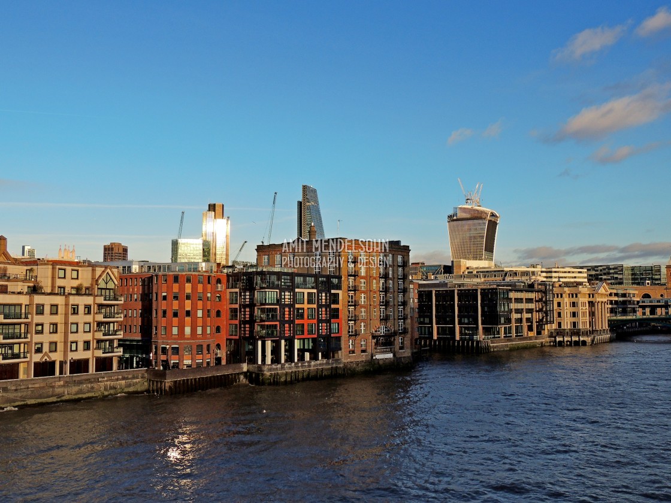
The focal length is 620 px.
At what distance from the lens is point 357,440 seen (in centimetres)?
7394

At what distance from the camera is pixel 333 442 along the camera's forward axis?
72.9 meters

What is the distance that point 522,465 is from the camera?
64.4m

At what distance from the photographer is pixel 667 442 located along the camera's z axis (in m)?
72.6

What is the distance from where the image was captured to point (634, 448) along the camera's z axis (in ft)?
231

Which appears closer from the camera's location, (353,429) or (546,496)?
(546,496)

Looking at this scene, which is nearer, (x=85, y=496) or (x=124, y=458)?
(x=85, y=496)

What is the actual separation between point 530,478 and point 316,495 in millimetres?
21422

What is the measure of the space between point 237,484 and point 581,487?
32274 millimetres

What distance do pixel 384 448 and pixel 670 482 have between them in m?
28.8

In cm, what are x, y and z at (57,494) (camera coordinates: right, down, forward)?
(-2463, 2156, 5472)

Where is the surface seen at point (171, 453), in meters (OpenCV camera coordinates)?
(-17.76, 21.91, 67.00)

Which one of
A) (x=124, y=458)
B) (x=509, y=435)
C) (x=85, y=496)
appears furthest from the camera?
(x=509, y=435)

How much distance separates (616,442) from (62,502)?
2369 inches

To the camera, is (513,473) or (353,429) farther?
(353,429)

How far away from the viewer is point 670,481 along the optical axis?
194 feet

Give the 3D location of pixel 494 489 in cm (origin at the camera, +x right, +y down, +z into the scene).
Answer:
(1475, 2209, 5734)

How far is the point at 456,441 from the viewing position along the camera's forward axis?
74062 mm

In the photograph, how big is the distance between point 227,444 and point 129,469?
12689mm

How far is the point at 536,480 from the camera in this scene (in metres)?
59.8

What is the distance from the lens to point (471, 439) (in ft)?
244

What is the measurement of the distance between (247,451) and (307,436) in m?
9.23

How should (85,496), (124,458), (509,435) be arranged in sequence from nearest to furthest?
(85,496), (124,458), (509,435)
